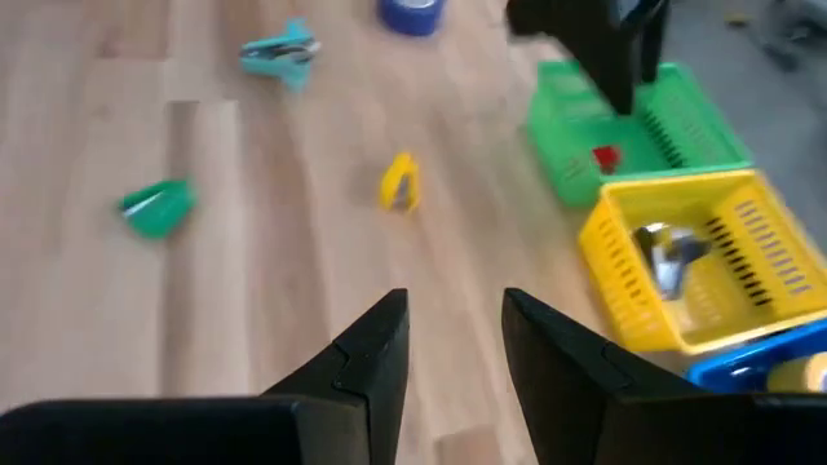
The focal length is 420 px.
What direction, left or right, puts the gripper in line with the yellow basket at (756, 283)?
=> Right.
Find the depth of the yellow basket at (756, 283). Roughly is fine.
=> 0.32 m.
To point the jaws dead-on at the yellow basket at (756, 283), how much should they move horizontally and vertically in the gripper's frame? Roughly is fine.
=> 0.25 m right; 0.09 m down.
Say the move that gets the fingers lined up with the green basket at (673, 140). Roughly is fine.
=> 0.21 m right; 0.00 m up.
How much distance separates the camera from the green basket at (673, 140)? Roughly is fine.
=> 0.37 m.
